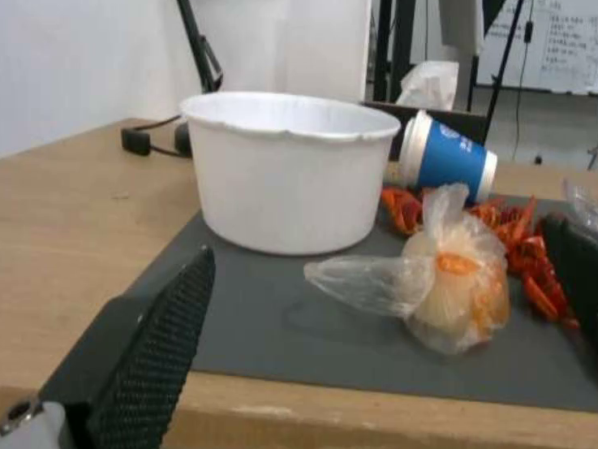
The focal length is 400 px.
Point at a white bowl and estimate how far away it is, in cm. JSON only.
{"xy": [290, 166], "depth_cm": 33.8}
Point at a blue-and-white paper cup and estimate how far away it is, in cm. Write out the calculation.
Location: (438, 157)
Edges: (402, 145), (495, 166)
Size in the image = √((495 - 402)² + (166 - 145)²) = 95 px
Actual size ≈ 12.7 cm
Distance from the camera = focal length · actual size / size in the image = 400 · 12.7 / 95 = 53.5 cm
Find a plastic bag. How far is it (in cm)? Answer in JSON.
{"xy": [446, 283], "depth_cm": 26.5}
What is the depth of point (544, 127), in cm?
271.3
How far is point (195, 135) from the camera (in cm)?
36.5
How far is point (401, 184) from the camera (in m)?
0.572
